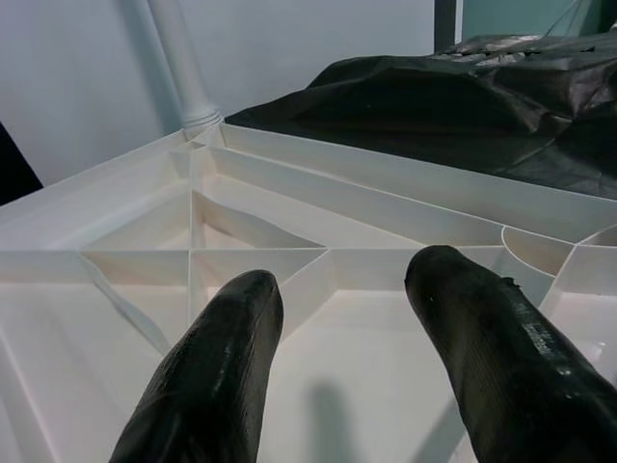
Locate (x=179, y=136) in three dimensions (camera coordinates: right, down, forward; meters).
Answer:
(-0.138, -0.102, 0.413)

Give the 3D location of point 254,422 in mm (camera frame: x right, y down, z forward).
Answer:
(-10, 34, 70)

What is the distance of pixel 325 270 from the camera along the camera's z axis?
0.666 ft

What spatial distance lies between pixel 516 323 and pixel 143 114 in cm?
55.3

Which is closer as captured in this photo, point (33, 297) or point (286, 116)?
point (33, 297)

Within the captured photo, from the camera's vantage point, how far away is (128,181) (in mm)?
356

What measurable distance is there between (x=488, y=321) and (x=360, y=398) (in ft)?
0.321

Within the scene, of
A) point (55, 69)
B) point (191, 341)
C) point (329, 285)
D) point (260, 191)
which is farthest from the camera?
point (55, 69)

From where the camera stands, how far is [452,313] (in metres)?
0.080

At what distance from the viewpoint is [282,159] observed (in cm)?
36.0

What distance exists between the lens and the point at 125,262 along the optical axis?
243 mm

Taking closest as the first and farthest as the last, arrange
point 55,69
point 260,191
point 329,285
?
point 329,285 → point 260,191 → point 55,69

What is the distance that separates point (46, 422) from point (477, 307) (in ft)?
0.633

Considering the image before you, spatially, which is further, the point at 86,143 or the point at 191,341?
the point at 86,143

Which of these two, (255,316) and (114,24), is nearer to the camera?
(255,316)

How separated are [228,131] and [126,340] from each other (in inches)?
11.11

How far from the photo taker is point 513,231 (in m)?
0.194

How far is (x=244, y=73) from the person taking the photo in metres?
0.591

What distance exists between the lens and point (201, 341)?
6.6 centimetres

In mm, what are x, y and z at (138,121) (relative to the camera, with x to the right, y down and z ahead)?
(-230, -149, 521)

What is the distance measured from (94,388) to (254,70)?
20.70 inches

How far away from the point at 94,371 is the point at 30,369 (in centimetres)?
4.0

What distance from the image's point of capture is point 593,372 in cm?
5.8
